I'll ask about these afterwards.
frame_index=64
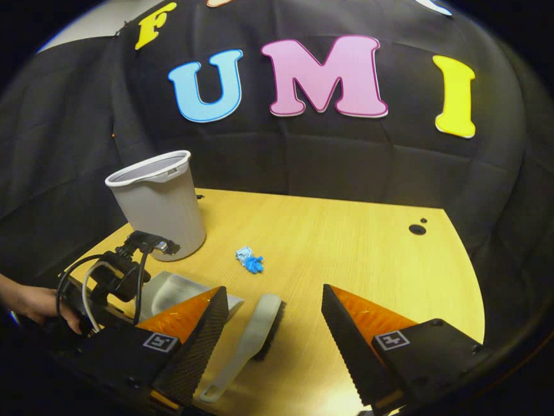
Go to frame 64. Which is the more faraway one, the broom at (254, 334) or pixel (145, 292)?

Pixel (145, 292)

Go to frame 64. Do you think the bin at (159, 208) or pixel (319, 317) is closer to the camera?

Pixel (319, 317)

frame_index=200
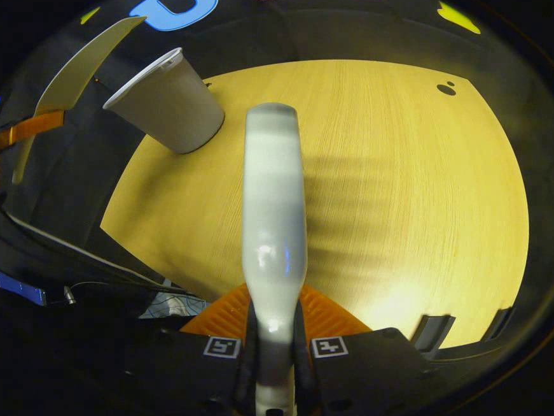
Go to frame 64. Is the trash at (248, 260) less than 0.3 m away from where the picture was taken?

No

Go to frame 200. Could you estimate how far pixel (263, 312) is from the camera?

0.098 m

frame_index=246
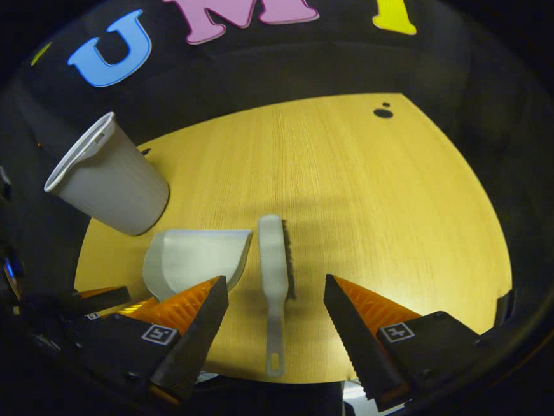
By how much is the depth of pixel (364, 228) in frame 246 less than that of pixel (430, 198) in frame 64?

0.247 m

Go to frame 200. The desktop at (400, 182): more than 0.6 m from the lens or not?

No

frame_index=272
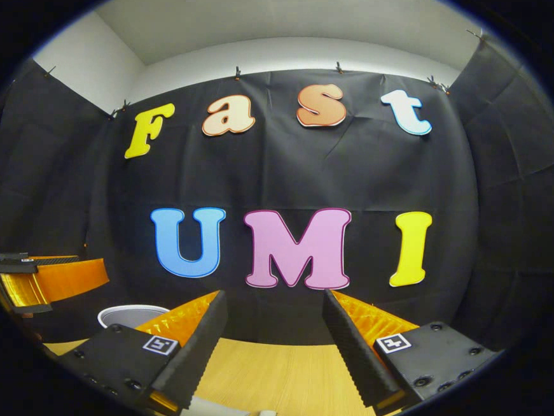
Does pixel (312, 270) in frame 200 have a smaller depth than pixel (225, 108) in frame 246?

Yes

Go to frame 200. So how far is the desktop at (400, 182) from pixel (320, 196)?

0.132 m

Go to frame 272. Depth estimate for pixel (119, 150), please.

0.759 m

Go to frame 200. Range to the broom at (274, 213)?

0.107 m

